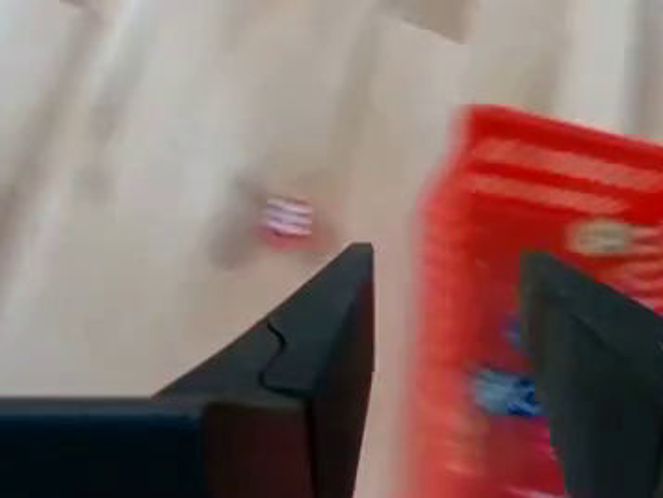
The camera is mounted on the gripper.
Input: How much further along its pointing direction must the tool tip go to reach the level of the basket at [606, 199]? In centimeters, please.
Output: 12.5
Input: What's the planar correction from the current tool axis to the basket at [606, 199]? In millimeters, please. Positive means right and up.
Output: (75, -35)
